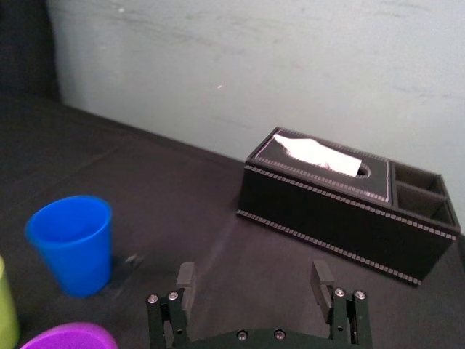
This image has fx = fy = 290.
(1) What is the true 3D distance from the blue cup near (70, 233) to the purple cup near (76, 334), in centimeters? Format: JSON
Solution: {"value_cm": 13.8}
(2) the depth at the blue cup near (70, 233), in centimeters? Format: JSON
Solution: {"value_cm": 28.5}
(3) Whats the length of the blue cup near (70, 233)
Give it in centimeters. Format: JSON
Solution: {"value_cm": 9.2}
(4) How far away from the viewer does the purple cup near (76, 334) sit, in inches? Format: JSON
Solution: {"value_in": 6.8}
